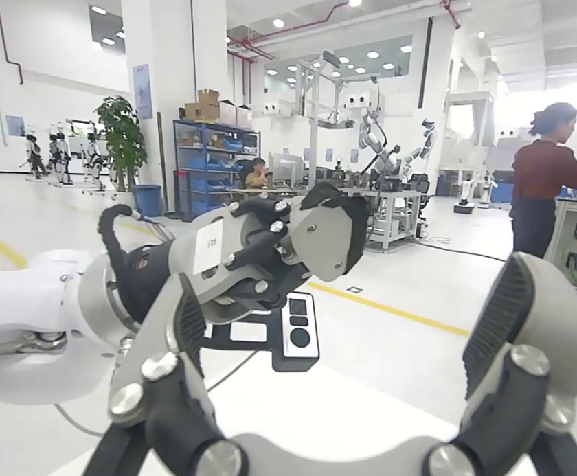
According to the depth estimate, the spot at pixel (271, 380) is 2 ft from the camera.
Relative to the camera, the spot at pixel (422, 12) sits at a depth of 18 ft.
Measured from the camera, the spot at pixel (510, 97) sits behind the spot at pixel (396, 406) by 18 ft.
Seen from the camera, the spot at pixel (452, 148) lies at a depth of 20 ft.
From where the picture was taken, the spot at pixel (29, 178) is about 22 ft away.
